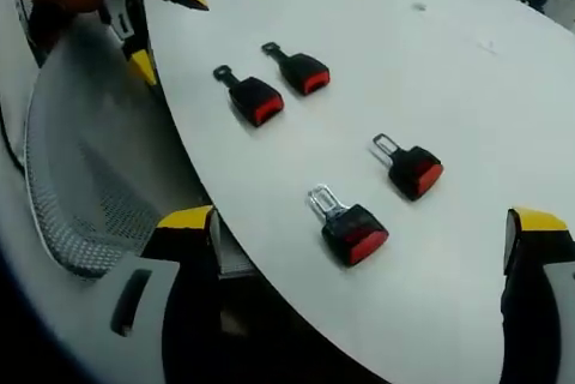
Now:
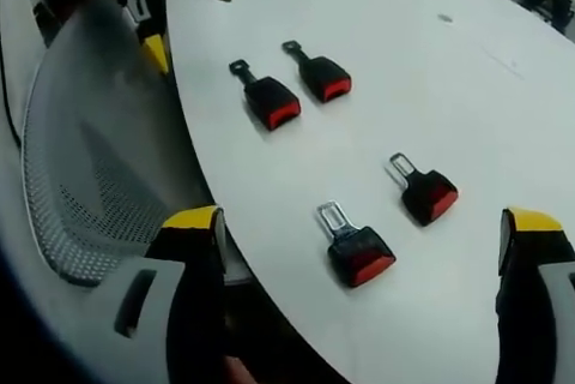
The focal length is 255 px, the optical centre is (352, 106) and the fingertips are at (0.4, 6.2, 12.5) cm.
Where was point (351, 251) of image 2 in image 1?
[344, 230]
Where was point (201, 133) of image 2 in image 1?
[192, 138]
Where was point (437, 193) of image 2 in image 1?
[422, 168]
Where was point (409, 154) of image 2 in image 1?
[390, 134]
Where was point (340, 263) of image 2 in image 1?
[335, 243]
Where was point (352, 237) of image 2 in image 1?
[343, 216]
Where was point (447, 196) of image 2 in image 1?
[432, 169]
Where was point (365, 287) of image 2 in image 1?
[363, 264]
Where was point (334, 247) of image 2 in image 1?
[328, 228]
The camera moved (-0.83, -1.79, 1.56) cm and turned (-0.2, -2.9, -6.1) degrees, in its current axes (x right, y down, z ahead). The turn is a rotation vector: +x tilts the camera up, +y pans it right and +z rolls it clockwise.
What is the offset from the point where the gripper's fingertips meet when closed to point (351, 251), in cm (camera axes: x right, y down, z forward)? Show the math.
In image 1: (344, 230)
Lens distortion: too large to triangulate
Estimated depth ≈ 20.5 cm
Right of the camera ≈ -0.1 cm
Down from the camera ≈ 13.2 cm
Offset = (right, down, depth) - fingertips = (-0.1, 13.2, 20.5) - (0.4, 6.2, 12.5) = (-0.5, 7.0, 8.0) cm
Is that point where the fingertips would close? no
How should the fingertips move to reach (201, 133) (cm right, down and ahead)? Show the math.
In image 1: (192, 138)
Lens distortion: too large to triangulate
Estimated depth ≈ 29.1 cm
Right of the camera ≈ -19.8 cm
Down from the camera ≈ 3.5 cm
Offset = (right, down, depth) - fingertips = (-19.8, 3.5, 29.1) - (0.4, 6.2, 12.5) = (-20.2, -2.7, 16.6) cm
Is that point where the fingertips would close? no
